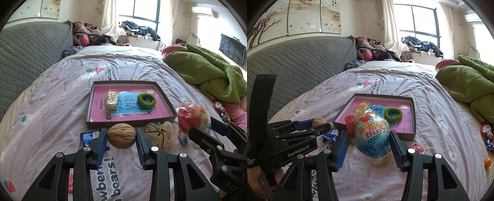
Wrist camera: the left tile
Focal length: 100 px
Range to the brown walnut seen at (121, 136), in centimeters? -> 10.0 cm.
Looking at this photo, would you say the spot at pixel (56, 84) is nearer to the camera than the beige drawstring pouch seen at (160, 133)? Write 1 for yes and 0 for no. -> 0
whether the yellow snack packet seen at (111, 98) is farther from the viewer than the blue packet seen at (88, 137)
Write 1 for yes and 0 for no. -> 1
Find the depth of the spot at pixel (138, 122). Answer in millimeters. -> 274 mm.
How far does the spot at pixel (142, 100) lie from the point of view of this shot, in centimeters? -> 34.3 cm.
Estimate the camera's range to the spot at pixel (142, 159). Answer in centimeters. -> 7.0 cm.
